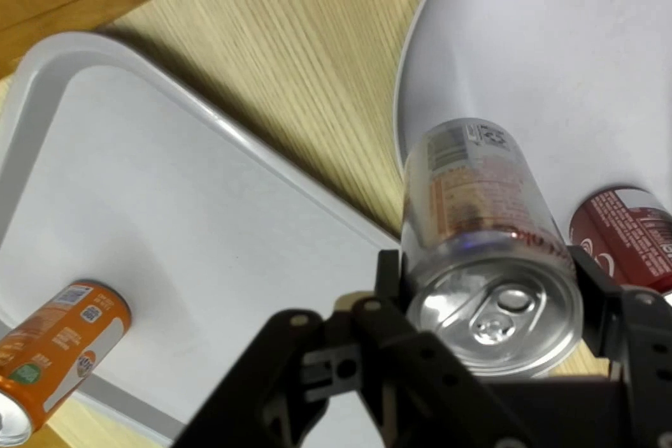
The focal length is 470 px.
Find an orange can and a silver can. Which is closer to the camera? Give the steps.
Orange can: at (59, 352), depth ~ 30.7 cm
Silver can: at (483, 185), depth ~ 15.7 cm
Depths: 15.7 < 30.7
Closer to the camera: silver can
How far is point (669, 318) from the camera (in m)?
0.117
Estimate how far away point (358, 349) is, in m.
0.117
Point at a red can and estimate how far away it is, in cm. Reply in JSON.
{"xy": [645, 238], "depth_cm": 23.6}
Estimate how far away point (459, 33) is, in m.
0.256
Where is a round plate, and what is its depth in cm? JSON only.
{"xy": [576, 70], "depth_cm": 26.0}
